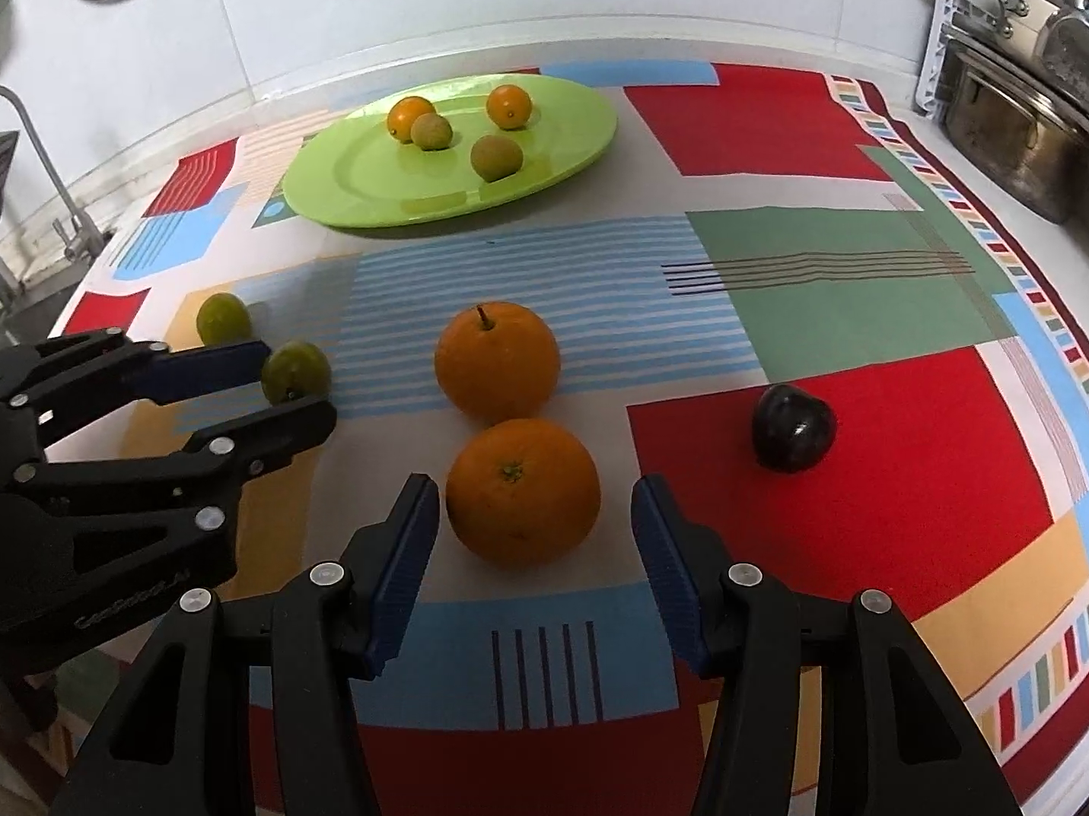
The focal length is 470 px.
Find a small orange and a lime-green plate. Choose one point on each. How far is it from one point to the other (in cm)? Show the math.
Small orange: pixel (521, 492), depth ≈ 10.8 cm
Lime-green plate: pixel (352, 176), depth ≈ 27.3 cm
Gap in the image plane ≈ 18.9 cm
Depth gap = 27.3 − 10.8 = 16.5 cm
Distance = √(gap in the image plane² + depth gap²) = √(18.9² + 16.5²) = 25.1 cm
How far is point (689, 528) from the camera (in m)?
0.091
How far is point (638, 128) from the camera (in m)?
0.290
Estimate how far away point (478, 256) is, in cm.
21.4
